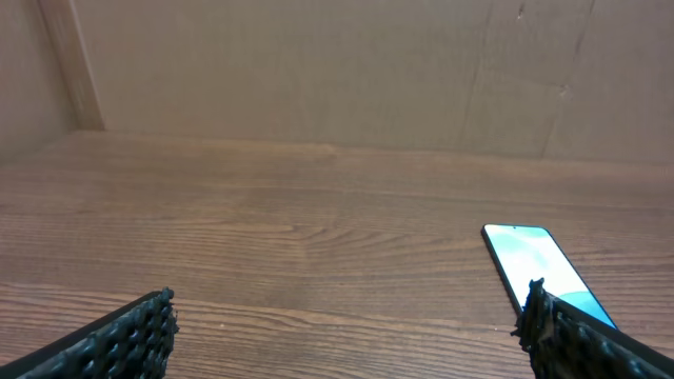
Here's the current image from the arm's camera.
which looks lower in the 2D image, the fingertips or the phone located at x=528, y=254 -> the fingertips
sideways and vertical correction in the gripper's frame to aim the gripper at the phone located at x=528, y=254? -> right by 0.203 metres; down by 0.149 metres
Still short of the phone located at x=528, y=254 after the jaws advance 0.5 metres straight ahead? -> no
